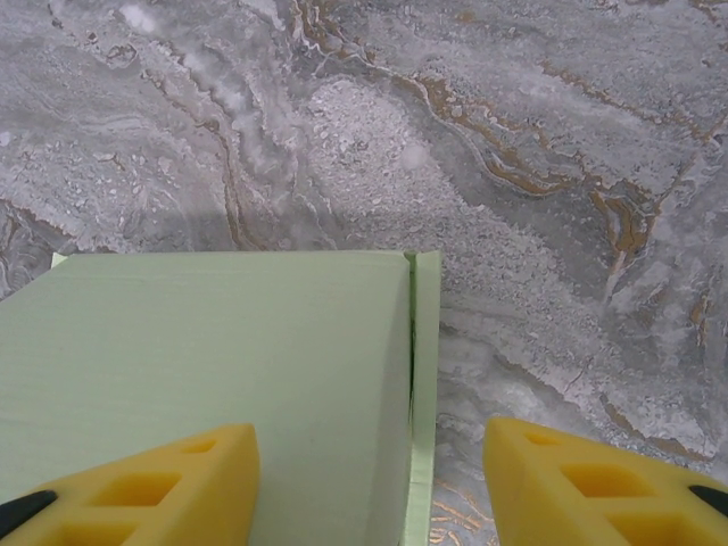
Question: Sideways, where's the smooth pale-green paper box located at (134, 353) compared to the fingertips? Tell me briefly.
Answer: Looks like 6.7 cm to the left.

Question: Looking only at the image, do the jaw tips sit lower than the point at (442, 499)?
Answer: No.

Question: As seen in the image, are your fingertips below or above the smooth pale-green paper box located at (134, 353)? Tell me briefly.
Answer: The fingertips appear below the smooth pale-green paper box located at (134, 353) in the image.

